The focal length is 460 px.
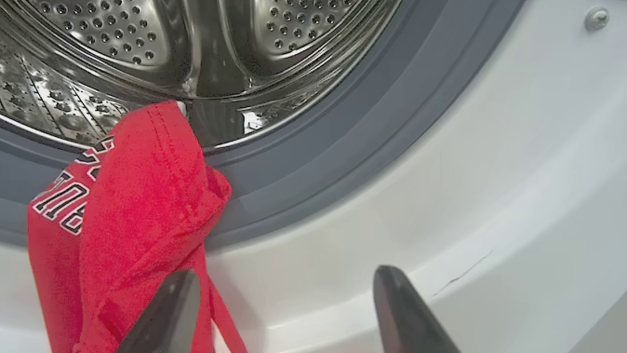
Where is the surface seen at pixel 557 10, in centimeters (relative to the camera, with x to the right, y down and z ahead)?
(9.6, -6.5, 19.3)

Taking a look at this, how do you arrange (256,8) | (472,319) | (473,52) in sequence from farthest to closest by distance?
(256,8), (472,319), (473,52)

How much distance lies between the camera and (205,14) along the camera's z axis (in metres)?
0.538

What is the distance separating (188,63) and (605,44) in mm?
465

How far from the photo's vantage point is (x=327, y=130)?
0.229 m

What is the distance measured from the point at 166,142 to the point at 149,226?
1.82 inches

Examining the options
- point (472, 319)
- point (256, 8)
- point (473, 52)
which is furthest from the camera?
point (256, 8)

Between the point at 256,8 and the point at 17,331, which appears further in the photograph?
the point at 256,8

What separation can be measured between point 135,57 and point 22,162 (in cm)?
34.0

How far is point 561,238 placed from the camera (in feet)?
0.785

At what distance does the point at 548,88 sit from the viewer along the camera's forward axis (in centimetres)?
21.1

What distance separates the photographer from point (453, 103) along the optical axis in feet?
0.698

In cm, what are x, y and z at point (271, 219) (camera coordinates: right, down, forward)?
(-2.2, 2.3, 23.4)

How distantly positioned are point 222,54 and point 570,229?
443 millimetres

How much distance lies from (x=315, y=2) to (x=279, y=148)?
0.344 meters

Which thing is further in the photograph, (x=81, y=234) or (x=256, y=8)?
(x=256, y=8)

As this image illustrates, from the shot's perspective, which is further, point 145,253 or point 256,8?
point 256,8

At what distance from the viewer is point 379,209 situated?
242 mm

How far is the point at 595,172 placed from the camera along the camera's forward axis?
0.222 metres

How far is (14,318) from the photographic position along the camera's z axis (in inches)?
9.90

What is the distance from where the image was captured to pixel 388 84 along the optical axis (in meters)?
0.208

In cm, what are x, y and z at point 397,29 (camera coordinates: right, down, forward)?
(3.7, -6.4, 21.6)

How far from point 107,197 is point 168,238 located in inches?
1.44
